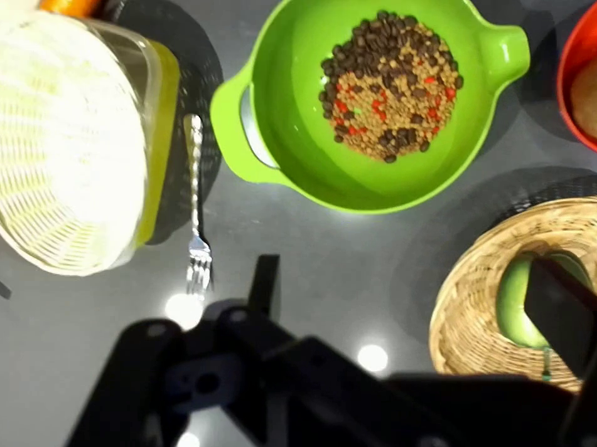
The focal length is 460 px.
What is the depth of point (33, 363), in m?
0.63
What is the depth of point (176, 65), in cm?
44.0
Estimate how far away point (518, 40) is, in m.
0.31
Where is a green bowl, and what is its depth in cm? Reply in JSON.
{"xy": [355, 184], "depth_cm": 42.0}
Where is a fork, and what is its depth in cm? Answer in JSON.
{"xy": [199, 270], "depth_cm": 51.7}
